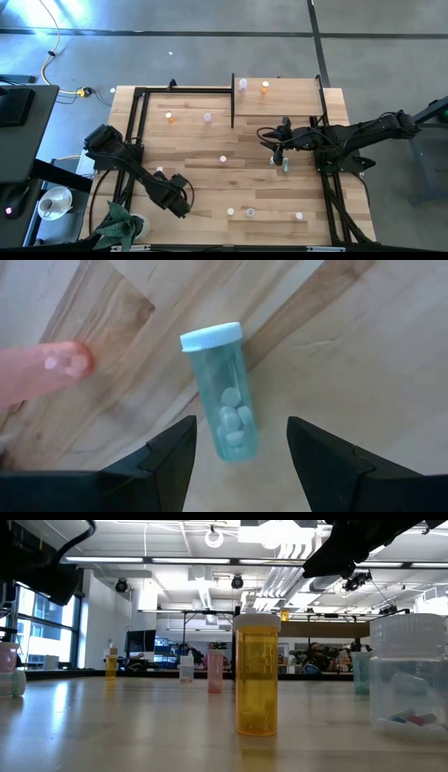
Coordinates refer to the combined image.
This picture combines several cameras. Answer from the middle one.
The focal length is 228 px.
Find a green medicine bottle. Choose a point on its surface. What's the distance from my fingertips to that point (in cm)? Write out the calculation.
Where the fingertips would meet: pixel (246, 427), depth ~ 11.0 cm
Green medicine bottle: pixel (225, 393), depth ~ 11.1 cm
Forward = object depth - fingertip depth = 11.1 - 11.0 = 0.1 cm
Right of the fingertips ~ -1.0 cm
Down from the fingertips ~ -1.7 cm
Total distance = sqrt(forward**2 + right**2 + down**2) = sqrt(0.1**2 + (-1.0)**2 + (-1.7)**2) = 2.0 cm
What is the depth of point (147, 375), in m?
0.13
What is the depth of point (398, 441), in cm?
11.8
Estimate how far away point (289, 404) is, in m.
0.12
